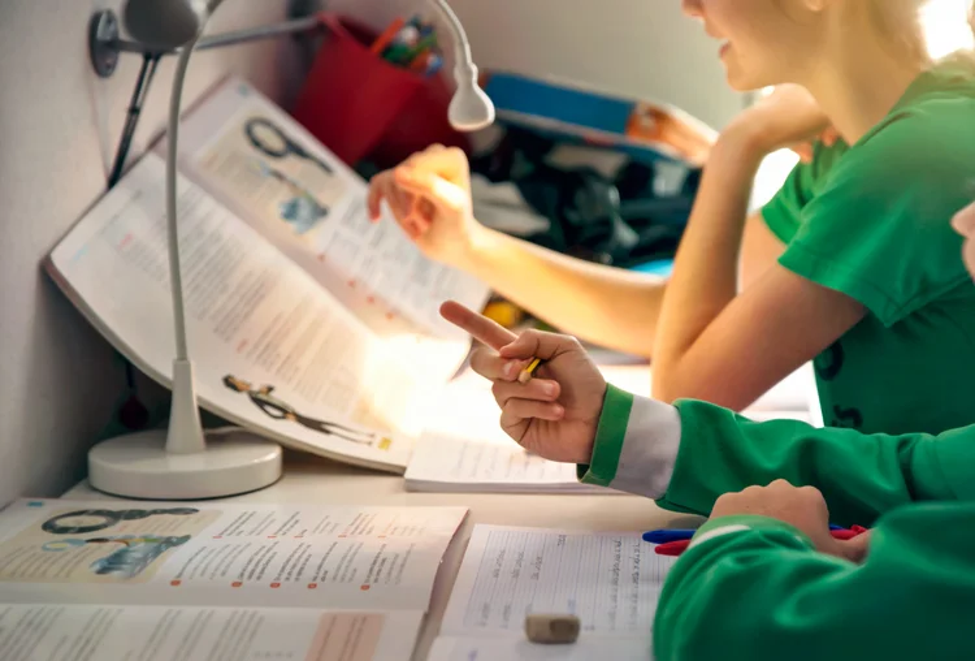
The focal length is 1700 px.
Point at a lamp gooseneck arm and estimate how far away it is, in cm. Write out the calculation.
Pixel: (174, 198)
Edges: (177, 359), (200, 26)
Size in the image = sqrt((200 - 177)^2 + (359 - 26)^2) = 334 px
Real size ≈ 25.0 cm
Distance = focal length * real size / size in the image = 1700 * 25.0 / 334 = 127.2 cm
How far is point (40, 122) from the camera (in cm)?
128.0
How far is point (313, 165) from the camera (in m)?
1.736
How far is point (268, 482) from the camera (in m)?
1.302
